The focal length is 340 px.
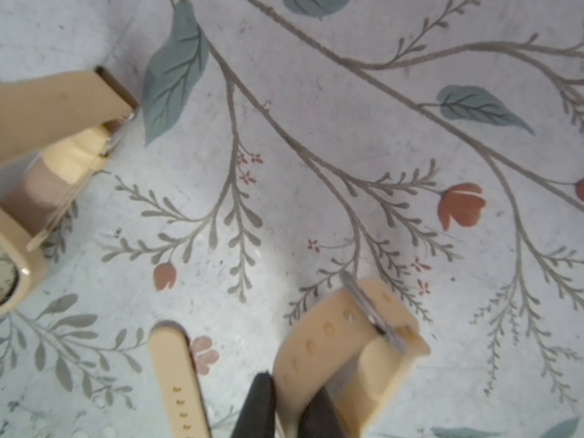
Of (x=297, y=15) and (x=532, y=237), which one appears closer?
(x=297, y=15)

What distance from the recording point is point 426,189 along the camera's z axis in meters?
0.11

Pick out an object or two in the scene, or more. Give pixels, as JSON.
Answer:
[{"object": "buckled watch", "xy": [351, 347]}]

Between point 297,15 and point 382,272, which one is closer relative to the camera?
point 297,15

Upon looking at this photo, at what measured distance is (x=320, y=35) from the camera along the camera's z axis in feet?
0.32

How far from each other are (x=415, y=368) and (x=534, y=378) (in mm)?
46

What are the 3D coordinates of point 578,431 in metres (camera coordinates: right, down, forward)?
(0.114, 0.078, 0.141)

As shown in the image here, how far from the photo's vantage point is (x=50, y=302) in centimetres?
12.4

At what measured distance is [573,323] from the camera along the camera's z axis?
126mm

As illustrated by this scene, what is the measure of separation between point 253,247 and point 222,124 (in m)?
0.04

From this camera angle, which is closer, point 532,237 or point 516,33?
point 516,33

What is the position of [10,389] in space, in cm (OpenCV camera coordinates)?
(-10.7, 6.1, 13.7)

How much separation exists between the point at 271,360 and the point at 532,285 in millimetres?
97

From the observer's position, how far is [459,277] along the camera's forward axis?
0.12m

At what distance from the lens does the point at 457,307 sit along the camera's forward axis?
12.4cm

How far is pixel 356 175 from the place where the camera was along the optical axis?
110 millimetres

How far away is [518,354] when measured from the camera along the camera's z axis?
0.13m

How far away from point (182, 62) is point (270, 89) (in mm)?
27
